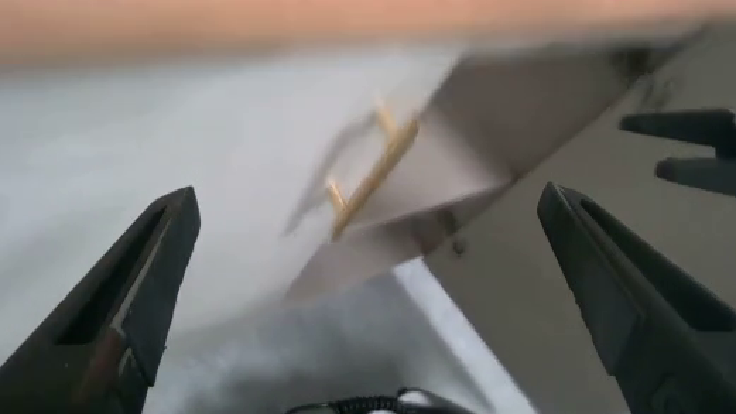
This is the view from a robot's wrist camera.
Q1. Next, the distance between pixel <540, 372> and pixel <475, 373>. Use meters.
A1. 0.207 m

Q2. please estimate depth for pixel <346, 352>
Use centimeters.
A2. 93.6 cm

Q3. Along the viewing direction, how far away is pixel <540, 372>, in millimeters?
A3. 858 mm

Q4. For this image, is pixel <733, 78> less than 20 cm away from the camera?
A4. nope

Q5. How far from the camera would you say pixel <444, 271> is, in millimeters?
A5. 924 mm

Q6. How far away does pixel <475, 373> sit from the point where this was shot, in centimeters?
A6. 103.8 cm

